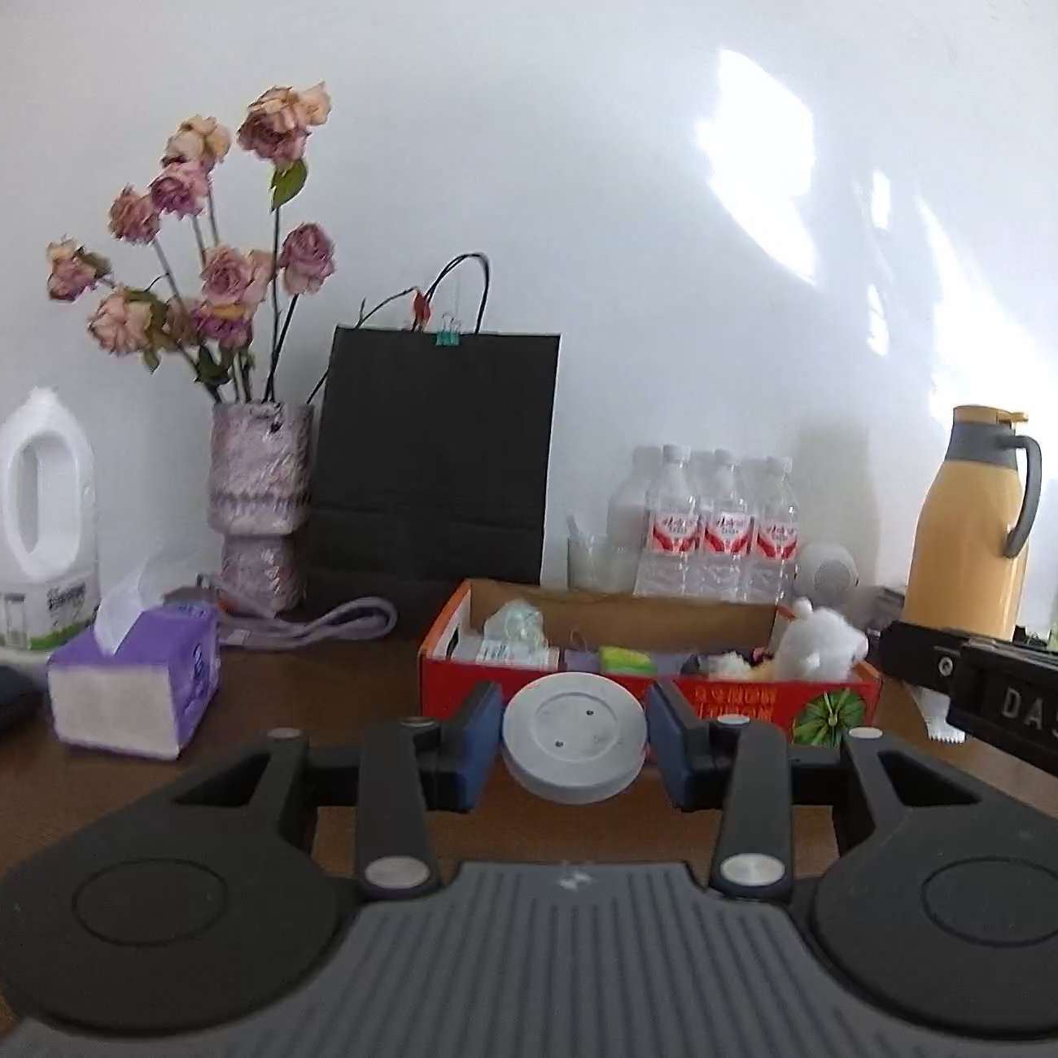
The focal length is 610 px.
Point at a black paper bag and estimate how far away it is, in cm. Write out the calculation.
Pixel: (434, 464)
Edge pixels: (411, 634), (436, 332)
Size in the image = √((436 − 411)² + (634 − 332)²) = 303 px
Physical size ≈ 32.1 cm
Depth = focal length × physical size ÷ size in the image = 610 × 32.1 ÷ 303 = 64.6 cm
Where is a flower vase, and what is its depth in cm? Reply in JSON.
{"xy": [257, 505], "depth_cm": 60.4}
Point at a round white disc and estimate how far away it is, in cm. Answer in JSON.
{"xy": [574, 745], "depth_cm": 13.6}
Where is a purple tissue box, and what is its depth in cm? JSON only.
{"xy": [136, 684], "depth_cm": 29.8}
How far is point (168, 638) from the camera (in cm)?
33.8
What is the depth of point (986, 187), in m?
0.673
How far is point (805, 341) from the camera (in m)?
0.711
